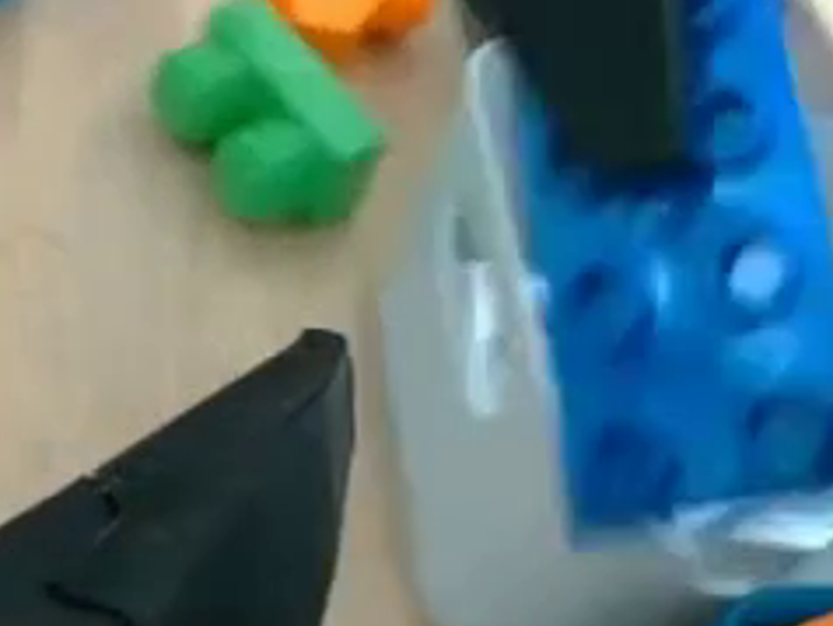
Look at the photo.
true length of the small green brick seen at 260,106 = 64 millimetres
